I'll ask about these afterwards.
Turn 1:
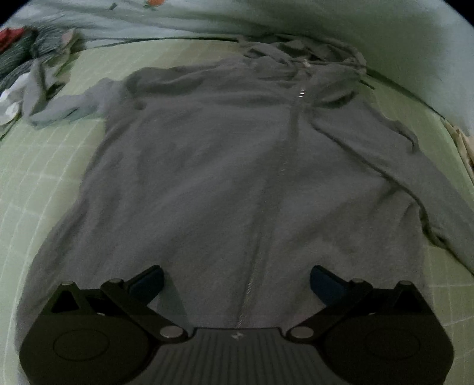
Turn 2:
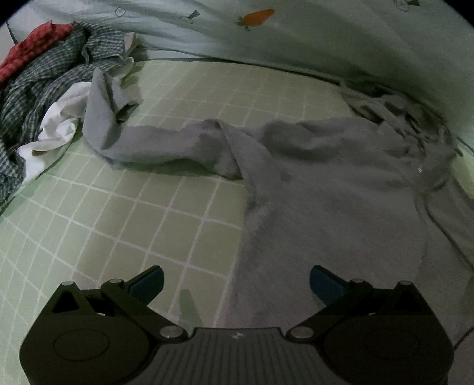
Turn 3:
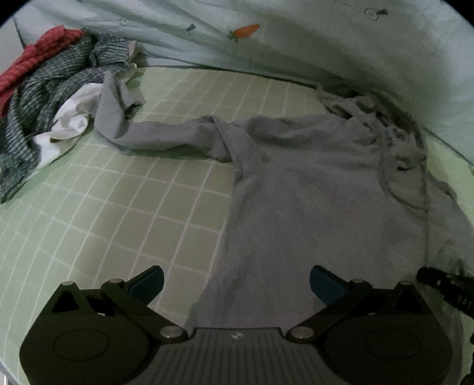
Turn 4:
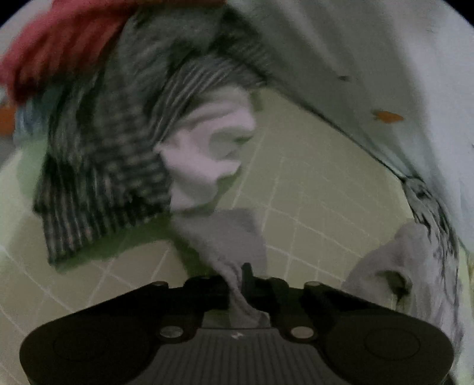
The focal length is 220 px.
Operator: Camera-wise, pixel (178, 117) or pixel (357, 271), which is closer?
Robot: Pixel (178, 117).
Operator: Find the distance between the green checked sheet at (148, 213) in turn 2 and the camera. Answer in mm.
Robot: It's about 203 mm away.
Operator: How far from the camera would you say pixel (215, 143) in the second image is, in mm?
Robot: Roughly 217 mm from the viewpoint.
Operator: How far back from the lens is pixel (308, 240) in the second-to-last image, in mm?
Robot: About 217 mm from the camera.
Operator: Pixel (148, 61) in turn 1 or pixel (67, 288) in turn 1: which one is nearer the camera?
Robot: Pixel (67, 288) in turn 1, it seems.
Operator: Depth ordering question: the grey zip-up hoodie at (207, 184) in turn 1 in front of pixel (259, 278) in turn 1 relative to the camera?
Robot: no
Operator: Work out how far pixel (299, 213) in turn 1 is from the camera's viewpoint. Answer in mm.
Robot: Roughly 170 mm.
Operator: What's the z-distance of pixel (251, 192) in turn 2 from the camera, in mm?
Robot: 198 mm.
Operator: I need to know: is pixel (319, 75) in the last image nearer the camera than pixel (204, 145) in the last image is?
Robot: no
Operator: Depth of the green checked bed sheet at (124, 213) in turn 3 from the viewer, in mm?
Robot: About 229 mm from the camera.
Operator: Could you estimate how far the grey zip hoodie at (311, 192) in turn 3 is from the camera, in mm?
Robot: Around 249 mm.
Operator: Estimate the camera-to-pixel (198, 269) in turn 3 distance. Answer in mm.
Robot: It's 202 mm away.
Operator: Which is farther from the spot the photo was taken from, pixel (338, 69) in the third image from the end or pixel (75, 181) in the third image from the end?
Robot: That would be pixel (338, 69) in the third image from the end.
